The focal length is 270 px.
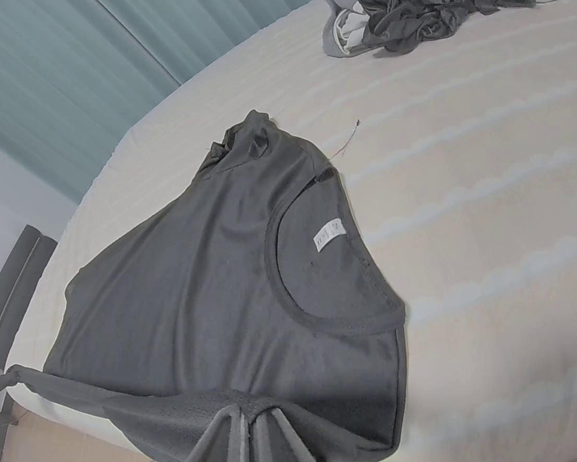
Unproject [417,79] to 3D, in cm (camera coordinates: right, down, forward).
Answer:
(17.1, -19.7, 32.5)

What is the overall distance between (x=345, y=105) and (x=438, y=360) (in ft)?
1.076

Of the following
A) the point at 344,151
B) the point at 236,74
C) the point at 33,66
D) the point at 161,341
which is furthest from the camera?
the point at 33,66

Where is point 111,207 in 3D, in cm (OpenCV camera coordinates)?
(-50.6, -8.0, 68.4)

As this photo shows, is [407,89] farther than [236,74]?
No

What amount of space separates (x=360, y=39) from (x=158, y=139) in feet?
2.242

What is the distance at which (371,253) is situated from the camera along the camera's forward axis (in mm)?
222

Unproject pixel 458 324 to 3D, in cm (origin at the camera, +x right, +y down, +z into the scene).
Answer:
(11.2, 5.6, 15.8)

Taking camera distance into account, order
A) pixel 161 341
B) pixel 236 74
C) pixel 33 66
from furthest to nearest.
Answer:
pixel 33 66, pixel 236 74, pixel 161 341

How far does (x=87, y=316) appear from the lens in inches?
15.03

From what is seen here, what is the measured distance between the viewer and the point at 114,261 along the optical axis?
0.434 metres

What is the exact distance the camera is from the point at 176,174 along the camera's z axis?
0.533 m

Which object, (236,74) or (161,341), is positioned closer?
(161,341)

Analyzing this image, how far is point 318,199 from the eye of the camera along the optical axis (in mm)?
281

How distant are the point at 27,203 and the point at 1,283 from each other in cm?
76.6

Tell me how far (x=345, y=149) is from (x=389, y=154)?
0.182 feet

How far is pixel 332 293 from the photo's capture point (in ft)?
0.704

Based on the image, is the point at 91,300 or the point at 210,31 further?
the point at 210,31

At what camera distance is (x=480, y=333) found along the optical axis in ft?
0.487

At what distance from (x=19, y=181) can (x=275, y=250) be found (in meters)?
2.808

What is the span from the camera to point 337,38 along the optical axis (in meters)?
0.447

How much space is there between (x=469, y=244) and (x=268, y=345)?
6.81 inches

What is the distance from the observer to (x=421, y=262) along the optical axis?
0.197 m
